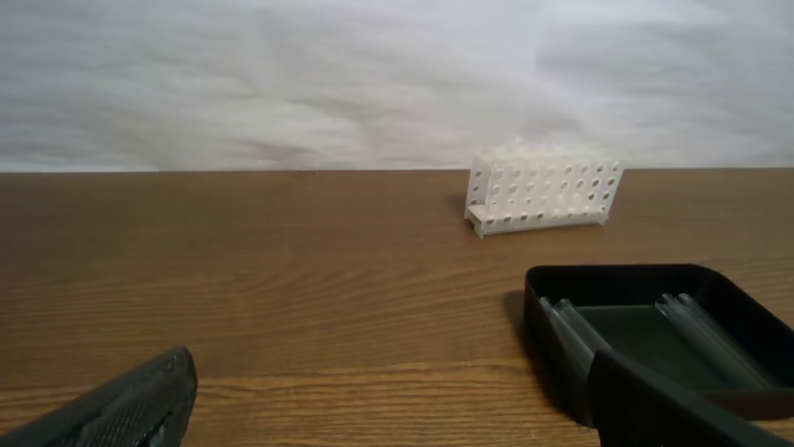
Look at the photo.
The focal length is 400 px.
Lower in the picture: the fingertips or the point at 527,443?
The point at 527,443.

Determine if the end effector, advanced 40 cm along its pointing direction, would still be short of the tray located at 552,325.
No.

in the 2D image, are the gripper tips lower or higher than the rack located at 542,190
Lower.

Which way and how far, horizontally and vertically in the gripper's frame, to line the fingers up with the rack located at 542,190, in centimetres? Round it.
17 cm right, then 9 cm down.

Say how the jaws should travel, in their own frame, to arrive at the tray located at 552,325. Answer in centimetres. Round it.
12 cm right, then 12 cm down, then 17 cm forward.

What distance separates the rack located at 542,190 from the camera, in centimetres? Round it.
46 cm.

